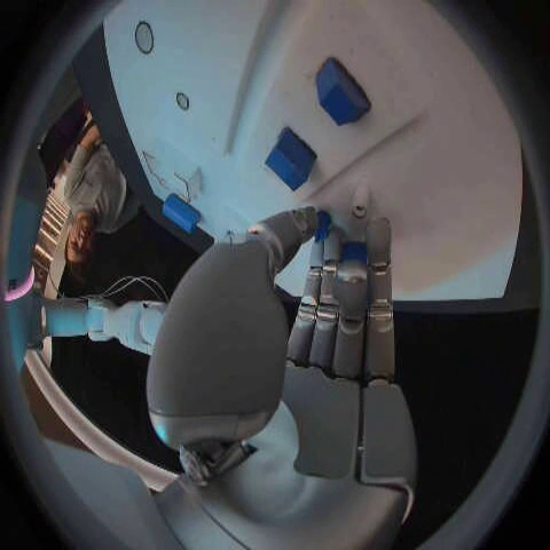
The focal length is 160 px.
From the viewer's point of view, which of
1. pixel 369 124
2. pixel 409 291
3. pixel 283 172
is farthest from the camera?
pixel 409 291

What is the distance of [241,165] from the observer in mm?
111

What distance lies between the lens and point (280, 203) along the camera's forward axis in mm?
126

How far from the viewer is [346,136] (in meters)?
0.057

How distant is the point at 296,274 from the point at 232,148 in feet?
0.590

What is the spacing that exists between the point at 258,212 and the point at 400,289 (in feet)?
0.561

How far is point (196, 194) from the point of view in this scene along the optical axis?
18.3 cm

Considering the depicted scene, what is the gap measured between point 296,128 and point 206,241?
0.360 metres

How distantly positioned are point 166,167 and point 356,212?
17.8cm

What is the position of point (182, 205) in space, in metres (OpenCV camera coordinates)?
(-0.149, -0.090, 0.211)

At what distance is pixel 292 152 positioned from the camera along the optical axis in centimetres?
6.8

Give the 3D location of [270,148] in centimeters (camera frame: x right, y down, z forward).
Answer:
(-0.4, -6.3, 8.4)

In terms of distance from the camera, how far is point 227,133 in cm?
8.4

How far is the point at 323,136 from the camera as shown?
63mm

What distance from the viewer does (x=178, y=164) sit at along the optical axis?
12.4 centimetres

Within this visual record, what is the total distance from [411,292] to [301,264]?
14.2 cm

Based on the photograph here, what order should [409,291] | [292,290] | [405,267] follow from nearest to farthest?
[405,267]
[409,291]
[292,290]

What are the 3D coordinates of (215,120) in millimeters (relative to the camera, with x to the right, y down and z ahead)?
(-40, -82, 78)

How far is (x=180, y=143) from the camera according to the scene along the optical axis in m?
0.112

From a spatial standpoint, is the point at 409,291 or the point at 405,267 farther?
the point at 409,291

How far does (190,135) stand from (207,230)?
18.9cm

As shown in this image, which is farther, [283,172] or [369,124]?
[283,172]

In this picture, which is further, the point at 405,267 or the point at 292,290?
the point at 292,290
